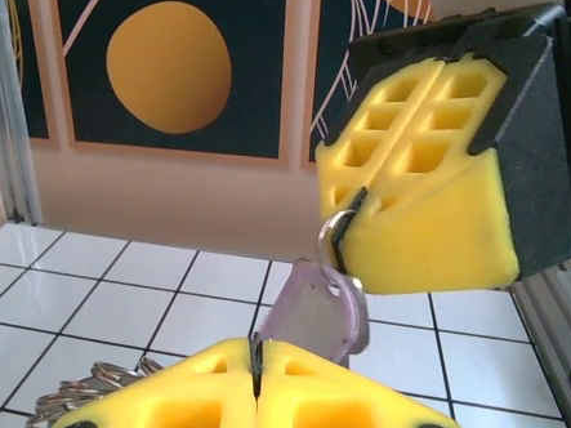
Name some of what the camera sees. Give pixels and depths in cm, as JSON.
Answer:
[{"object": "key", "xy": [315, 310], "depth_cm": 11.9}]

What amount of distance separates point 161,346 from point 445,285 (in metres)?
0.461

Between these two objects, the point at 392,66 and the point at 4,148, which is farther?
the point at 4,148

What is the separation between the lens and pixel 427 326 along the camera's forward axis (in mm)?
591

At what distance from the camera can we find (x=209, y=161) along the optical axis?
724 mm

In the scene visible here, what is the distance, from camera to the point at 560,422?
48.9cm

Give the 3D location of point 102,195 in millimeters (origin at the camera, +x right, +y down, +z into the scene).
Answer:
(-286, -29, 775)

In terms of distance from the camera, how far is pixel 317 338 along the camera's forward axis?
4.63 inches

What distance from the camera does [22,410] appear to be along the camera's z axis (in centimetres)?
44.9

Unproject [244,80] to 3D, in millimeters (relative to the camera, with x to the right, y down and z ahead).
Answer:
(-55, -177, 667)

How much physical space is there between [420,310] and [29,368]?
43.1cm

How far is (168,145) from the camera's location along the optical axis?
0.724m

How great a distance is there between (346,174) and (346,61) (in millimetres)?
545

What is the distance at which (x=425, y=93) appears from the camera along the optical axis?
0.446 feet

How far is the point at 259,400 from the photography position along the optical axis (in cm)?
7.2

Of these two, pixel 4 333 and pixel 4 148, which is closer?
pixel 4 333

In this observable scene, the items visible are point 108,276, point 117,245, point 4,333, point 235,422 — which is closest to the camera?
point 235,422

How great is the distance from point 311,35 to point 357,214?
558 mm
